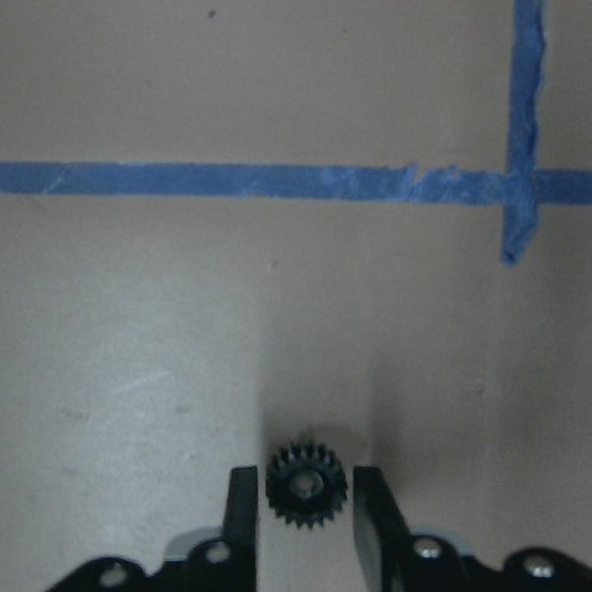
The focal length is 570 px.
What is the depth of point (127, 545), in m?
0.18
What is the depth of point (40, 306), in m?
0.18
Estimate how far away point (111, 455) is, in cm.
17.7
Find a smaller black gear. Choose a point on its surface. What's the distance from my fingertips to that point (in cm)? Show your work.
Where the fingertips would meet: pixel (304, 502), depth: about 16.0 cm
Smaller black gear: pixel (305, 475), depth: about 16.5 cm
Forward = object depth - fingertip depth = 16.5 - 16.0 = 0.5 cm
Right of the fingertips: about 0.0 cm
Down from the fingertips: about -0.6 cm
Total distance = sqrt(forward^2 + right^2 + down^2) = sqrt(0.5^2 + 0.0^2 + (-0.6)^2) = 0.8 cm
